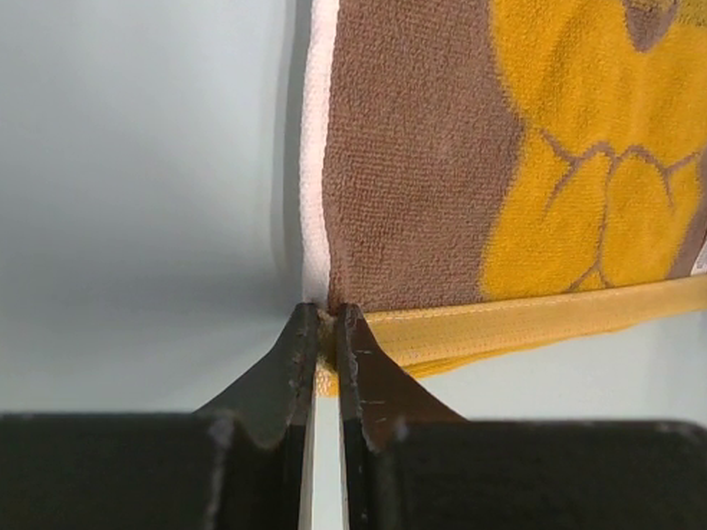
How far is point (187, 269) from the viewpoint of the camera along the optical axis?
0.128 m

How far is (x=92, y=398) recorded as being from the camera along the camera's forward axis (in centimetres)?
12.0

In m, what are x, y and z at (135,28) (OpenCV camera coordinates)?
(-0.044, -0.048, 0.110)

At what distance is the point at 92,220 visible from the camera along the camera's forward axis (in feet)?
0.374

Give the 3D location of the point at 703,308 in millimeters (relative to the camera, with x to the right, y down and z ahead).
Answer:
(180, 22, 294)

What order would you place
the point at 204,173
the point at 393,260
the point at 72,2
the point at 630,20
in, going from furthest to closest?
the point at 630,20
the point at 393,260
the point at 204,173
the point at 72,2

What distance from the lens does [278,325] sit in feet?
0.476

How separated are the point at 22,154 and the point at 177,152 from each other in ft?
0.099

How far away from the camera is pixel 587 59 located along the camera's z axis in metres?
0.193

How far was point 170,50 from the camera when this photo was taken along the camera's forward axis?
4.52 inches

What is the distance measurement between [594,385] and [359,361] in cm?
18.7

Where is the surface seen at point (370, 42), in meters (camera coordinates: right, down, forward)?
(0.004, -0.057, 0.142)

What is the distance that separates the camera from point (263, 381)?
93 millimetres

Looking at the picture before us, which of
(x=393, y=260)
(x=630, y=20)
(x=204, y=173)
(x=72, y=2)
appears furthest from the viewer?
(x=630, y=20)

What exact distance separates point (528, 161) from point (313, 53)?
0.295 feet

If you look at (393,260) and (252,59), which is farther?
(393,260)

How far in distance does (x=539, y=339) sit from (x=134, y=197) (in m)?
0.162

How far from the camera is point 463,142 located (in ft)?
0.559

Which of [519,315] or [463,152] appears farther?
[519,315]

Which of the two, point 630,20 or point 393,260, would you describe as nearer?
point 393,260

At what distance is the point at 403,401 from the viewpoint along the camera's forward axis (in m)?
0.085

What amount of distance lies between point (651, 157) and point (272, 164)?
17.3 centimetres

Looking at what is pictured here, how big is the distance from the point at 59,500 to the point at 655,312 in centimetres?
28.2
